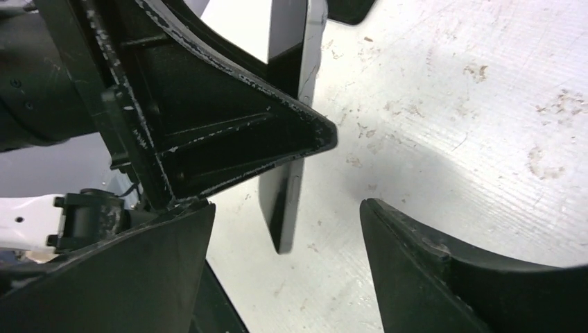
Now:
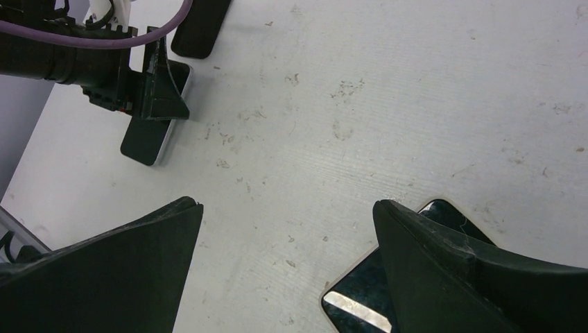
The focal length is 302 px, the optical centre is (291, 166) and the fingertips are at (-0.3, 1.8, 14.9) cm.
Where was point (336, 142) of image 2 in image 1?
[529, 179]
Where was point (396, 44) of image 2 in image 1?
out of view
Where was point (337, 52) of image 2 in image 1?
[565, 43]
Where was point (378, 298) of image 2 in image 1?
out of view
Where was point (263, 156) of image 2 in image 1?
[411, 167]
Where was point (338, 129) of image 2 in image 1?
[536, 160]
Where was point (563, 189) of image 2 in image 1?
out of view
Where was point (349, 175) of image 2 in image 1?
[540, 231]
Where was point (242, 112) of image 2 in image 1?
[392, 102]
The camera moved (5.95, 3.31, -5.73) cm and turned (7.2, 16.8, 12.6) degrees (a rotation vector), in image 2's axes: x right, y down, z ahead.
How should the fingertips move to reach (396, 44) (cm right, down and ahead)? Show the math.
In image 1: out of view, so can't triangulate
Depth by eye ≈ 31.5 cm
Right of the camera = (x - centre x) × depth / focal length = (396 - 291) × 31.5 / 302 = 11.0 cm
Down from the camera = (y - centre y) × depth / focal length = (44 - 166) × 31.5 / 302 = -12.7 cm
From the fingertips = (right, down, depth) - fingertips = (11.0, -12.7, 31.5) - (-0.3, 1.8, 14.9) = (11.3, -14.5, 16.6) cm
Between the fingers? no
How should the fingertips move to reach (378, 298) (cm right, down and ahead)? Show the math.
In image 1: out of view, so can't triangulate
Depth by eye ≈ 26.6 cm
Right of the camera ≈ 7.7 cm
Down from the camera ≈ 11.8 cm
From the fingertips = (right, down, depth) - fingertips = (7.7, 11.8, 26.6) - (-0.3, 1.8, 14.9) = (8.0, 10.0, 11.7) cm
Between the fingers? no
